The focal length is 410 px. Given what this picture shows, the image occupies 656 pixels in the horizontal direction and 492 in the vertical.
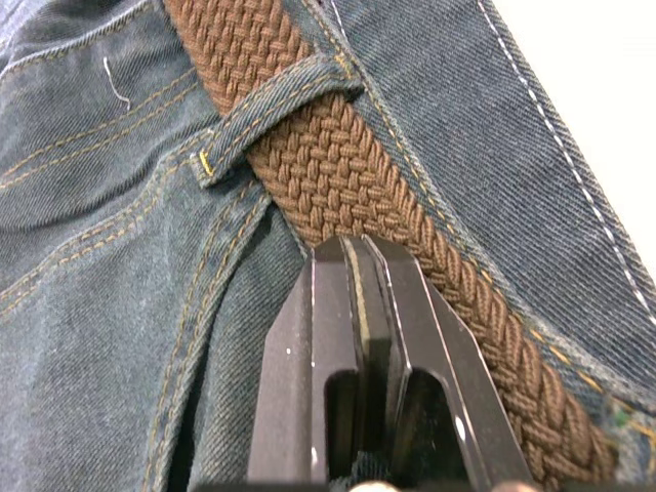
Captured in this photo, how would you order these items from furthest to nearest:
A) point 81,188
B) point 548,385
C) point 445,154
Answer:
point 81,188 → point 445,154 → point 548,385

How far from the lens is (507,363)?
0.244 feet

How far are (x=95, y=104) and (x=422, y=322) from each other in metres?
0.127

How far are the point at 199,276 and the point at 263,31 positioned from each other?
65 millimetres

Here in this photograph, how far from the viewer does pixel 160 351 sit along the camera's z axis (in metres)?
0.095

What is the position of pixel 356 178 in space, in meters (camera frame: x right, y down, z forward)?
(0.007, -0.015, 0.094)

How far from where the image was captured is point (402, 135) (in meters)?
0.097

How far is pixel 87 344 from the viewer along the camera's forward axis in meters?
0.105

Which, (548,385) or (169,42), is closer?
(548,385)

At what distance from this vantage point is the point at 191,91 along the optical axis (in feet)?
0.400

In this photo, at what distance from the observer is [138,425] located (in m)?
0.091

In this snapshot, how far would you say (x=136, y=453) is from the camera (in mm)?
88

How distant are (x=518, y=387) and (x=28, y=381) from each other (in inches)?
4.59

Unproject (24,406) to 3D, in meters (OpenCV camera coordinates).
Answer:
(-0.077, 0.042, 0.103)

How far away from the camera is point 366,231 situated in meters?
0.092

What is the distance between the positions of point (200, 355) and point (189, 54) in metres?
0.091

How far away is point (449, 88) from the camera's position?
105 millimetres

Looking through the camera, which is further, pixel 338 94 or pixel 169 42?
pixel 169 42

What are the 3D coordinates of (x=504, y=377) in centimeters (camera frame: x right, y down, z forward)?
(3.3, 2.4, 7.3)

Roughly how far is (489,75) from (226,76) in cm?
6.7

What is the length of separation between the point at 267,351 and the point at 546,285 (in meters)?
0.060

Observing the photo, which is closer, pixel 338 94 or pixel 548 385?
pixel 548 385

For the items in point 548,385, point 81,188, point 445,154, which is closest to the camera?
point 548,385
